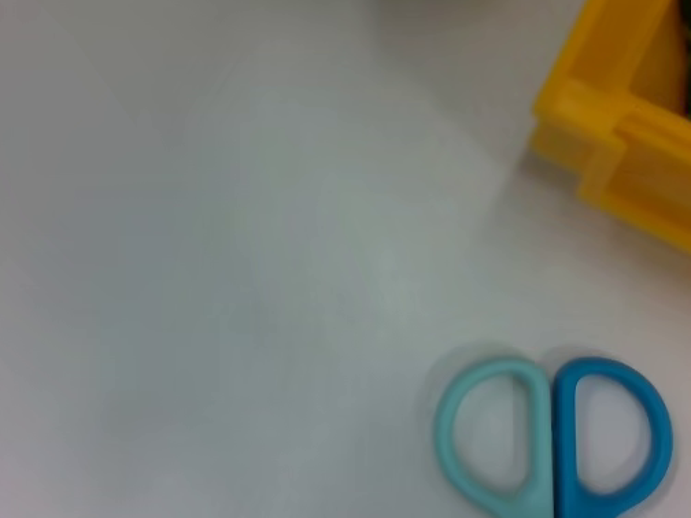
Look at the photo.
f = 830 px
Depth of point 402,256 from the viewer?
198 mm.

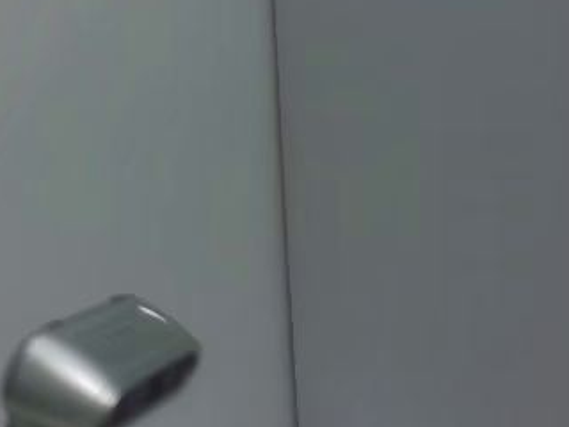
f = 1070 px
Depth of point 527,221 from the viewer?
621 mm.

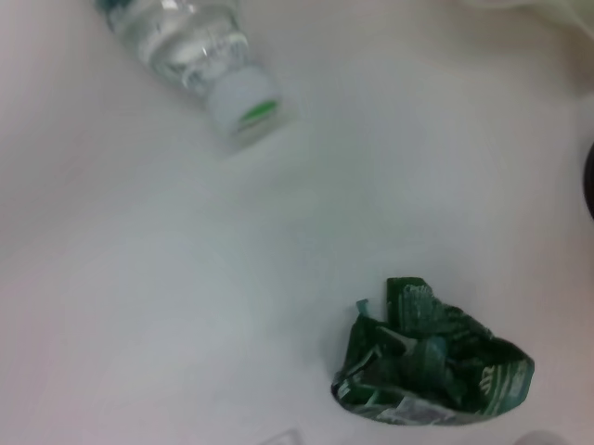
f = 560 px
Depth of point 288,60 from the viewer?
285 mm.

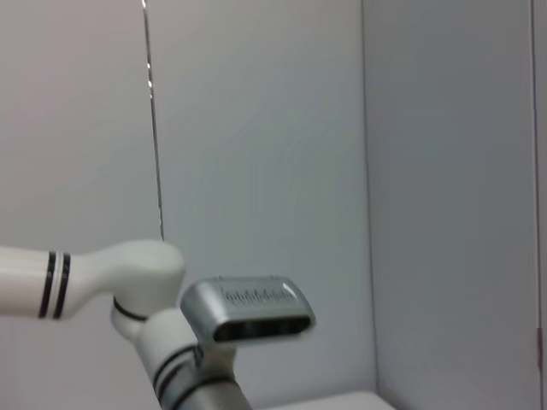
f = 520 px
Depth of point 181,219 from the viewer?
819 mm.

